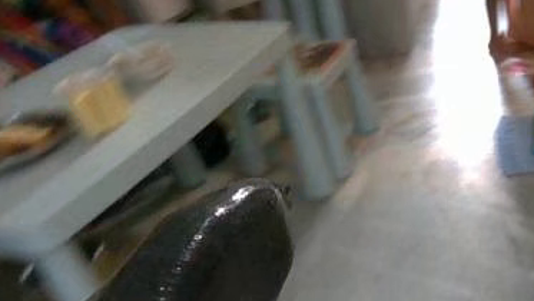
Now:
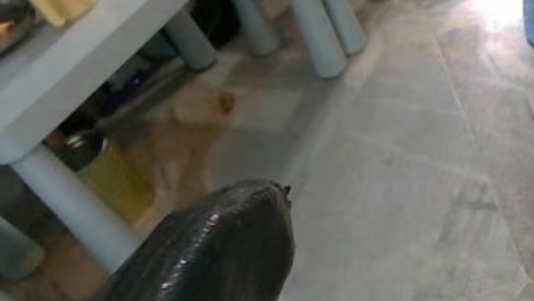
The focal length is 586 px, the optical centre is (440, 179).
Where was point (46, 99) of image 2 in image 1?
[84, 198]
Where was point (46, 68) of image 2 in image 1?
[84, 170]
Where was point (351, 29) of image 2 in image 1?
[342, 156]
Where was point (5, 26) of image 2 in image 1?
[42, 134]
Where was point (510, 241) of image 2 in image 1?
out of view
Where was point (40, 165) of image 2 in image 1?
[66, 259]
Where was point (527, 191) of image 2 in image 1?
out of view
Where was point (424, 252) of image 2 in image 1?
out of view
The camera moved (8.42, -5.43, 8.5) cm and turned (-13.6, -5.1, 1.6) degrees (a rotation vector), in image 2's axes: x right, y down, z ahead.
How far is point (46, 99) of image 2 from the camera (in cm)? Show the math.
Match in image 1: (84, 198)
Lens distortion: small
Without the rotation = (84, 198) rotated by (13.6, 5.1, -1.6) degrees = (145, 69)
Disparity in x = 145 - 46 = 99 px
Pixels from centre = 145 - 440 = -295 px
Depth = (focal length * move right - pixels from centre * move ahead) / disparity = (586 * 8.42 - (-295) * 8.5) / 99 = (4934.12 - (-2507.5)) / 99 = 7441.62 / 99 = 75.2 cm
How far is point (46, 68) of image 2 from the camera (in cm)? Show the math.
Match in image 1: (84, 170)
Lens distortion: small
Without the rotation = (84, 170) rotated by (13.6, 5.1, -1.6) degrees = (141, 41)
Disparity in x = 141 - 46 = 95 px
Pixels from centre = 141 - 440 = -299 px
Depth = (focal length * move right - pixels from centre * move ahead) / disparity = (586 * 8.42 - (-299) * 8.5) / 95 = (4934.12 - (-2541.5)) / 95 = 7475.62 / 95 = 78.7 cm
